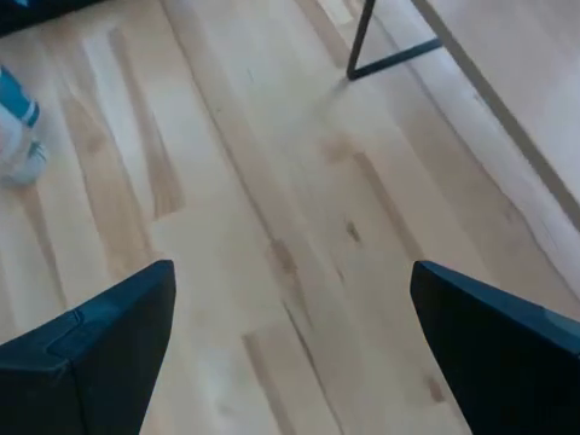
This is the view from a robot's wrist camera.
From where the picture was taken, the surface at <557, 382> is about 6.4 cm away.
The image puts the surface at <225, 332> at a depth of 33.2 cm.
Checking the surface at <220, 282> against the surface at <174, 104>, the farther from the camera turns out to be the surface at <174, 104>.
The distance of the surface at <220, 282> from the surface at <174, 380> is about 8.8 cm.
The direct distance between the surface at <225, 332> and the surface at <174, 104> works out to 23.6 cm.
The surface at <174, 380> appears at a camera distance of 31.9 cm.
Along the camera's viewing axis, the surface at <388, 29> is 43.9 cm out.
From the viewpoint of this photo, the surface at <491, 302> is 8.1 cm away.
